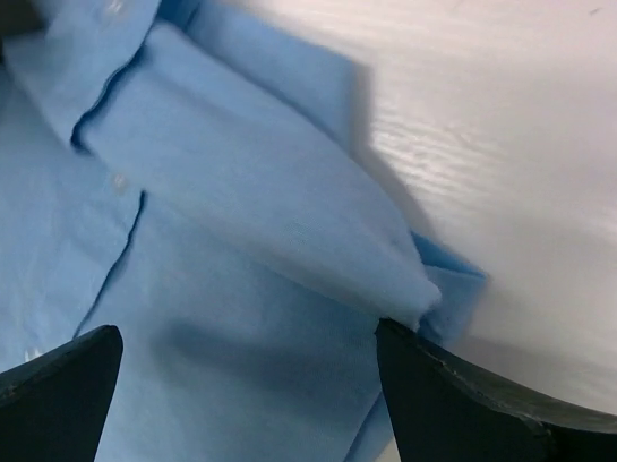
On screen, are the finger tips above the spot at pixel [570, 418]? yes
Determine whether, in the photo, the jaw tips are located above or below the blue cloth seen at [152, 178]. below
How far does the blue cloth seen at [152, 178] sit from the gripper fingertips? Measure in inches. 2.5
